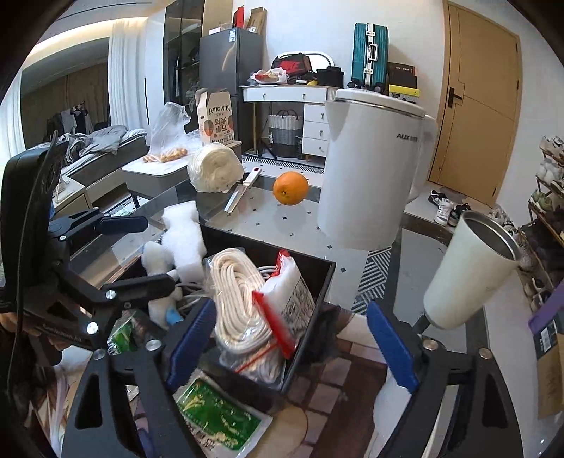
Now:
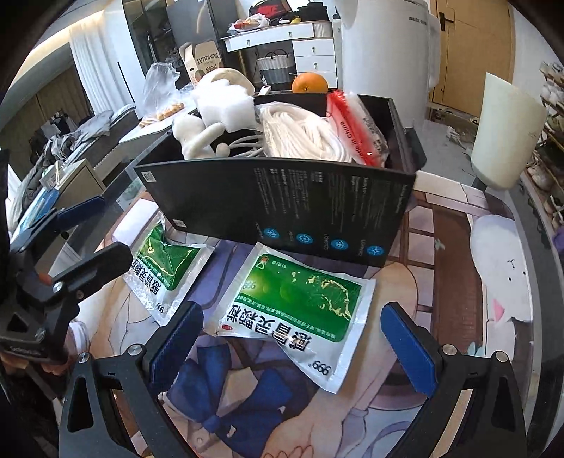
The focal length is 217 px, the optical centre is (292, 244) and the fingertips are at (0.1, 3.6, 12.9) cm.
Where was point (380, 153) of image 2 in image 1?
[294, 337]
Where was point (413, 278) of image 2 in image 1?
[306, 421]
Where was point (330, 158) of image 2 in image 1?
[252, 331]
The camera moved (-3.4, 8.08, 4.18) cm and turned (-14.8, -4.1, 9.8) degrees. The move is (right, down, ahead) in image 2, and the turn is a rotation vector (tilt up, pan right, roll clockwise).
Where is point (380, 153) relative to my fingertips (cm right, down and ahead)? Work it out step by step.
Same point in image 1: (294, 337)
Lens distortion: too large to triangulate
Estimated depth ≈ 11.8 cm
Right of the camera ≈ 5.5 cm
Down from the camera ≈ -5.7 cm
Offset = (right, down, depth) - fingertips = (5.5, -5.7, 11.8) - (0.1, 3.6, 12.9) = (5.4, -9.3, -1.1) cm
Between the fingers? no
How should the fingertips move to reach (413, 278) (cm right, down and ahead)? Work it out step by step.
Same point in image 1: (306, 421)
Lens distortion: large, but it has little effect on this depth
Corrected for the turn = (306, 421) rotated by (14.8, 4.1, -9.8) degrees = (340, 339)
Disparity in x = 340 - 413 = -73 px
Pixels from centre = 340 - 292 = 48 px
Depth = (focal length * move right - pixels from centre * move ahead) / disparity = (217 * (-3.4) - 48 * 4.18) / (-73) = (-737.8 - 200.64) / (-73) = -938.44 / (-73) = 12.9 cm
Right of the camera ≈ 8.2 cm
Down from the camera ≈ 2.3 cm
Offset = (right, down, depth) - fingertips = (8.2, 2.3, 12.9) - (0.1, 3.6, 12.9) = (8.1, -1.3, 0.0) cm
Between the fingers? no
